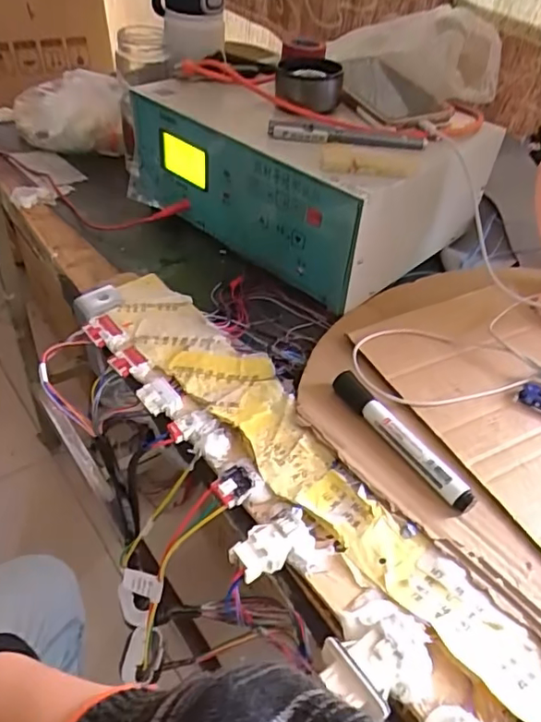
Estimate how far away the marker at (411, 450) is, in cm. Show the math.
Opposite edges: (336, 376), (470, 507)
Physical size parallel to the image plane ≈ 13.5 cm
Apparent size = √((470 - 336)² + (507 - 376)²) = 187 px
Focal length ≈ 550 px
Distance = focal length × physical size / apparent size = 550 × 13.5 / 187 = 39.7 cm
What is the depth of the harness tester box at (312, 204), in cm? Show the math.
Opposite edges: (130, 101), (499, 151)
Physical size parallel to the image plane ≈ 40.9 cm
Apparent size = √((499 - 130)² + (151 - 101)²) = 372 px
Distance = focal length × physical size / apparent size = 550 × 40.9 / 372 = 60.5 cm
